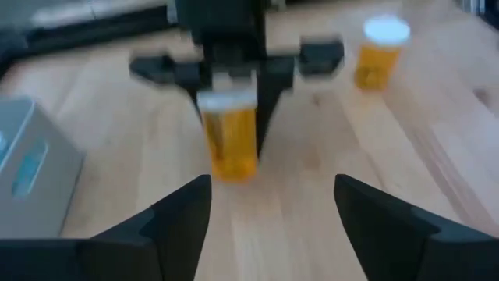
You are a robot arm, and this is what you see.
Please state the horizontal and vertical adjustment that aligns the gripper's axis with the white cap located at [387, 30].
Right: 12.7 centimeters and up: 7.6 centimeters

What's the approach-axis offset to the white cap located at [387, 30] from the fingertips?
About 18.2 centimeters

